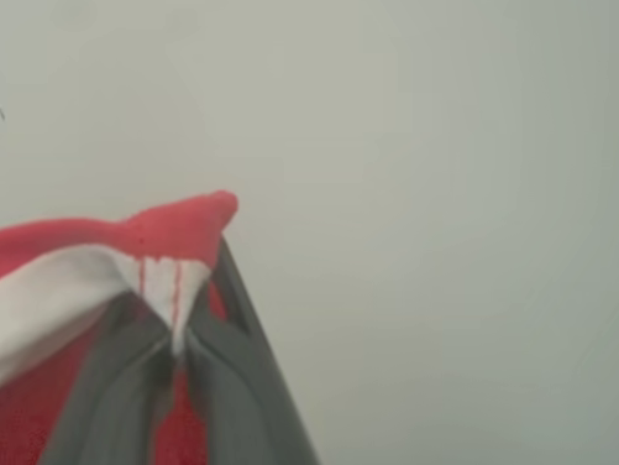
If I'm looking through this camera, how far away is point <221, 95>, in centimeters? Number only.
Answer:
43.7
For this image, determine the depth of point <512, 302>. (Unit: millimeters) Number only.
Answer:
447
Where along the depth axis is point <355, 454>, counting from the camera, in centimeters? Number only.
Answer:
50.4
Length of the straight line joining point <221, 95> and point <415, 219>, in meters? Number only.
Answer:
0.164
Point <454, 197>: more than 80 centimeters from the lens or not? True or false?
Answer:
False.
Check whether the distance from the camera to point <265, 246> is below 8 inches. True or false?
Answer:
False.
